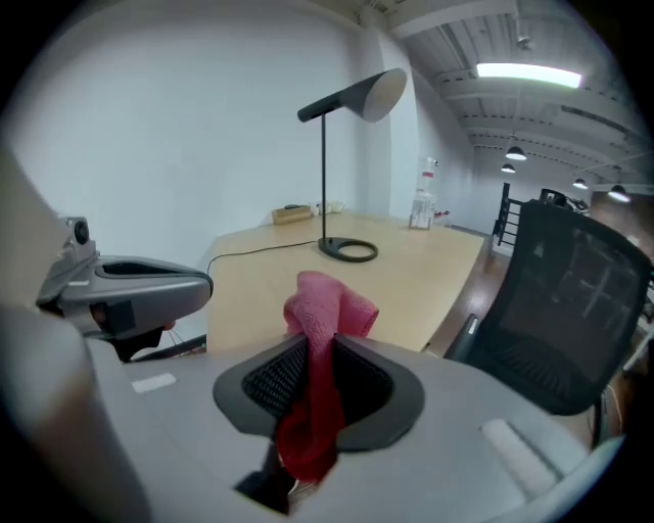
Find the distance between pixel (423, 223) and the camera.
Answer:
The camera is 651 millimetres from pixel (423, 223).
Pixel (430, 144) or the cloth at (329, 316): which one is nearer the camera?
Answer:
Pretty sure it's the cloth at (329, 316).
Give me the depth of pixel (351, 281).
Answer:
About 344 millimetres from the camera.
